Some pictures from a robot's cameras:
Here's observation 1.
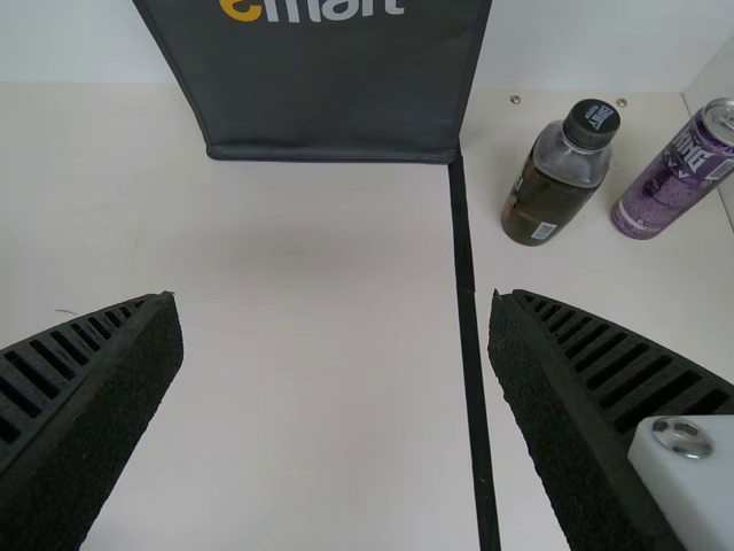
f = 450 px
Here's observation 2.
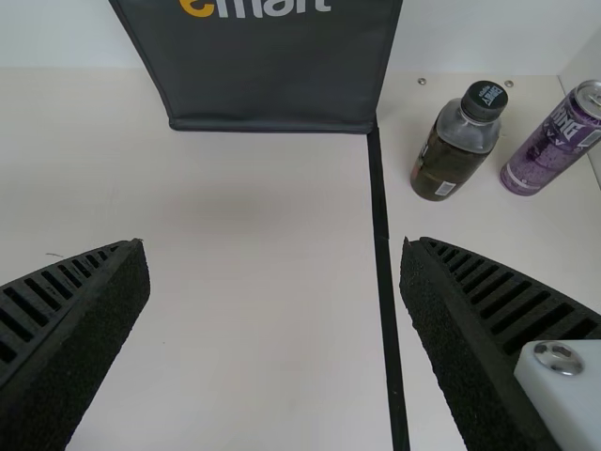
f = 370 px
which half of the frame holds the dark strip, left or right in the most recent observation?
Right

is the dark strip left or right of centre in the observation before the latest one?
Right

